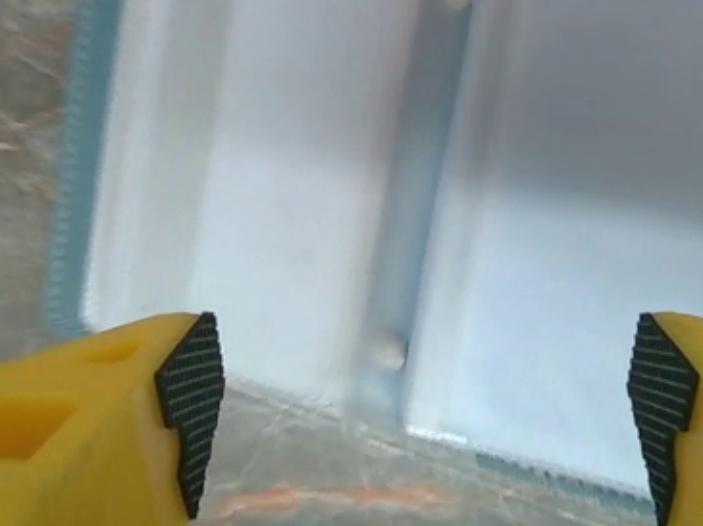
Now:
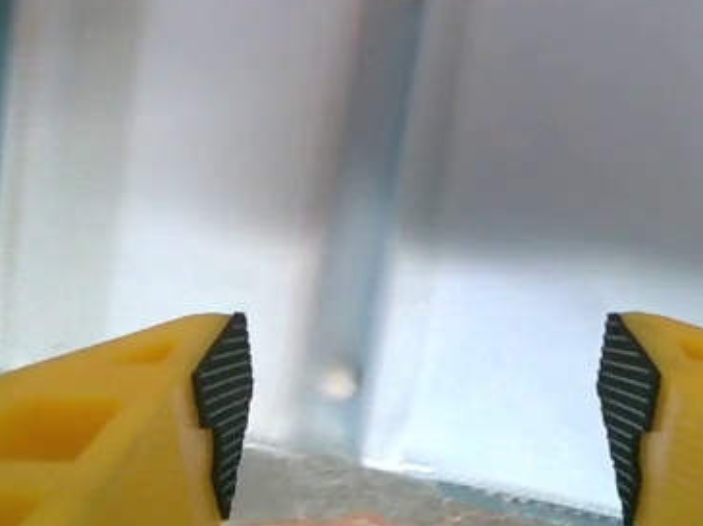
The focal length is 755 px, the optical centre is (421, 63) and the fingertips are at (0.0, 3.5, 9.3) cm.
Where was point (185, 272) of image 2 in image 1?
[257, 249]
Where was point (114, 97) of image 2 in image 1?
[203, 97]
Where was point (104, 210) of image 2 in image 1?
[191, 194]
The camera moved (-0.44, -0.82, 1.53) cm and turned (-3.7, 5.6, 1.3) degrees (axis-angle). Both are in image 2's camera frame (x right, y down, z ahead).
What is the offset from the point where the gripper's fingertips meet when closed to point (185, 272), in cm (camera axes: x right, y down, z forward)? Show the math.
In image 1: (257, 249)
Lens distortion: small
Without the rotation = (257, 249) rotated by (3.7, -5.6, -1.3) degrees = (185, 207)
Shift in y = 207 − 272 = -65 px
Pixels from centre = 207 − 63 = 144 px
Depth = (focal length × move down − pixels from centre × move ahead) / shift = (755 × (-0.82) − 144 × 1.53) / (-65) = (-619.1 − 220.32) / (-65) = -839.42 / (-65) = 12.9 cm
Right of the camera = (x − centre x) × depth / focal length = (185 − 421) × 12.9 / 755 = -4.0 cm
Down from the camera = (y − centre y) × depth / focal length = (272 − 63) × 12.9 / 755 = 3.6 cm
From the fingertips = (right, down, depth) − fingertips = (-4.0, 3.6, 12.9) − (0.0, 3.5, 9.3) = (-4.0, 0.1, 3.6) cm
If I closed now, would that point be between the fingertips? no
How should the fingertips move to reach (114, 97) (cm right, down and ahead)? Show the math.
In image 1: (203, 97)
Lens distortion: small
Without the rotation = (203, 97) rotated by (3.7, -5.6, -1.3) degrees = (121, 54)
Shift in y = 54 − 97 = -43 px
Pixels from centre = 54 − 63 = -9 px
Depth = (focal length × move down − pixels from centre × move ahead) / shift = (755 × (-0.82) − (-9) × 1.53) / (-43) = (-619.1 − (-13.77)) / (-43) = -605.33 / (-43) = 14.1 cm
Right of the camera = (x − centre x) × depth / focal length = (114 − 421) × 14.1 / 755 = -5.7 cm
Down from the camera = (y − centre y) × depth / focal length = (97 − 63) × 14.1 / 755 = 0.6 cm
From the fingertips = (right, down, depth) − fingertips = (-5.7, 0.6, 14.1) − (0.0, 3.5, 9.3) = (-5.7, -2.9, 4.8) cm
If I closed now, would that point be between the fingertips? no
